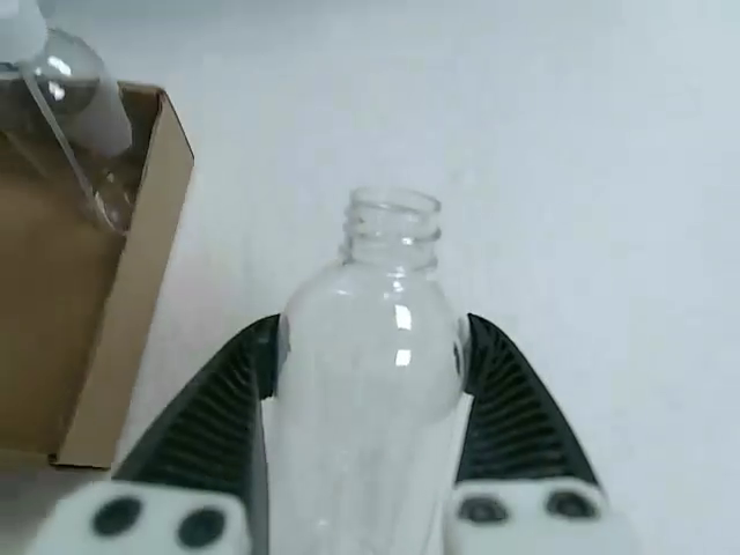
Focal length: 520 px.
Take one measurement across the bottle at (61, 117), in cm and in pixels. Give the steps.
True span ≈ 4.9 cm
Endpoints: (23, 156), (107, 71)
Apparent span = √((107 - 23)² + (156 - 71)²) = 120 px
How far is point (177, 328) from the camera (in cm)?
25.1
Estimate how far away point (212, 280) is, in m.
0.263
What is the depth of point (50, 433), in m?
0.231
